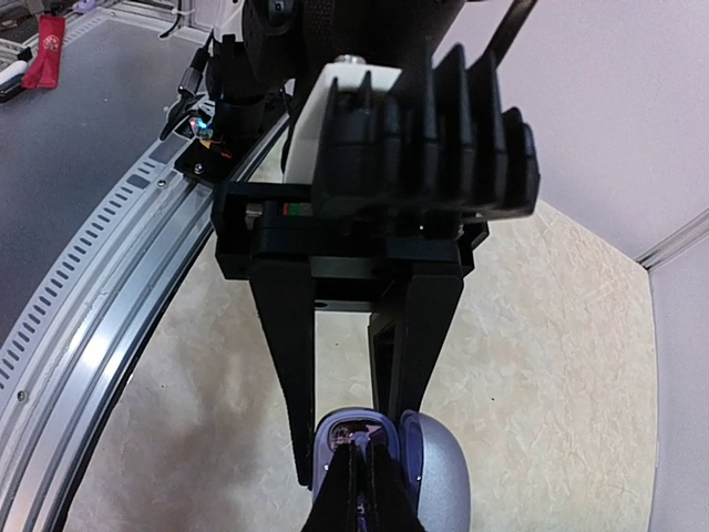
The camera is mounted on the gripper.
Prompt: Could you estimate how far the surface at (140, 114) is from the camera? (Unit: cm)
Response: 42.9 centimeters

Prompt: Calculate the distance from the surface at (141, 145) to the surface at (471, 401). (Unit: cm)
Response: 49.4 centimeters

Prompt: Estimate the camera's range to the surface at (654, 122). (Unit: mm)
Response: 430 millimeters

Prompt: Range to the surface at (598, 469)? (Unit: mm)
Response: 373 millimeters

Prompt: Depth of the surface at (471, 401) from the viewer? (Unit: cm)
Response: 37.5 centimeters

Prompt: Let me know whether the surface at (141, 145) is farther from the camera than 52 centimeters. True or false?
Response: False

